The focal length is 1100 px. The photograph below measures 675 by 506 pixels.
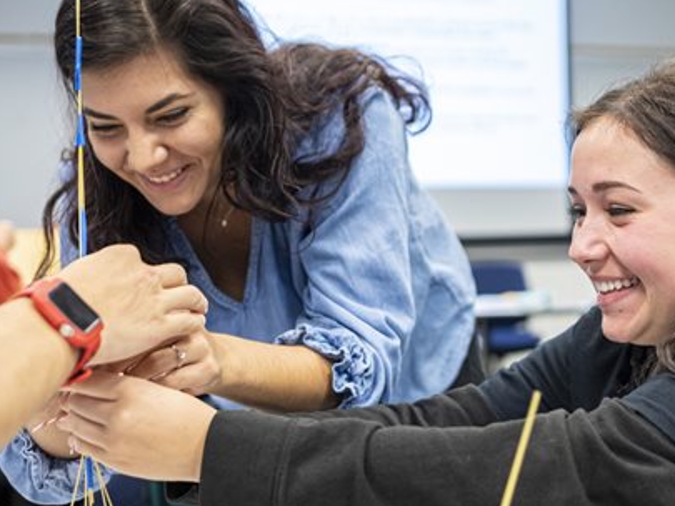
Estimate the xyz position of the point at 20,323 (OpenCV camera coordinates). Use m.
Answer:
(-0.26, 0.06, 0.93)

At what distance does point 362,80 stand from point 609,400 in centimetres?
77

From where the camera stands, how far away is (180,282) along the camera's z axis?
1343 mm

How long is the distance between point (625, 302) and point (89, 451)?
0.66m

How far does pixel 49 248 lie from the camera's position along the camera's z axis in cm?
171

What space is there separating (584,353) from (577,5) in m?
4.70

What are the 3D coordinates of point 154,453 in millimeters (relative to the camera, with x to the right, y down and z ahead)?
(-189, 208, 1157)

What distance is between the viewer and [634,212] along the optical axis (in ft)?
4.27

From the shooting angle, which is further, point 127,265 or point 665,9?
point 665,9

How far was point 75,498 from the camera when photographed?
1487 millimetres

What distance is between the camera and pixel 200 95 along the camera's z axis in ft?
5.07

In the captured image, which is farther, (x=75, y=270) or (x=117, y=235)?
(x=117, y=235)

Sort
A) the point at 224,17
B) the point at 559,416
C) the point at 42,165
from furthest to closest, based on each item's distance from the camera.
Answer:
the point at 42,165, the point at 224,17, the point at 559,416

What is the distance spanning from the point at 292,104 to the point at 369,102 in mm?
127

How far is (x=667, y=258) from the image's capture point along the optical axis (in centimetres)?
128

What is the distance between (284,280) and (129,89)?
391 mm

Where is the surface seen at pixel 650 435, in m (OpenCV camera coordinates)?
(0.30, 0.18, 1.04)

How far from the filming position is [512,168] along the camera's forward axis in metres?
5.73

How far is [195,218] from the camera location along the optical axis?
1724 mm

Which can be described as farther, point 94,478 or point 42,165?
point 42,165

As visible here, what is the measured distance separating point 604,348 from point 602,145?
1.06ft

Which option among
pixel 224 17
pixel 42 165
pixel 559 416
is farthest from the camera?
pixel 42 165

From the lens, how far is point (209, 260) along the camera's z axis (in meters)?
1.75
